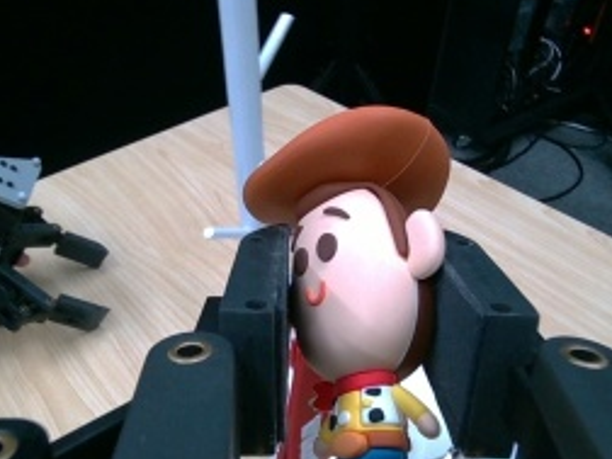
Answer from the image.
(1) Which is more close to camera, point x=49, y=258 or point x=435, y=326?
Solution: Point x=435, y=326
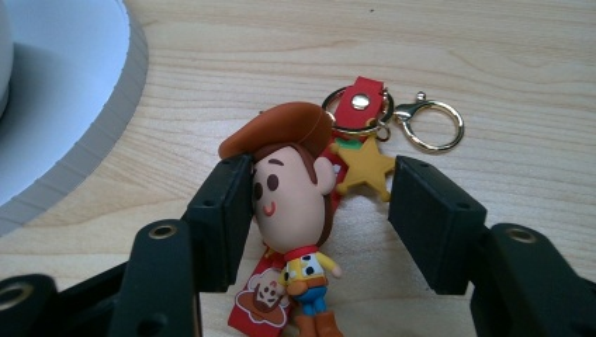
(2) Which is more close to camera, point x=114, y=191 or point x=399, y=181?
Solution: Point x=399, y=181
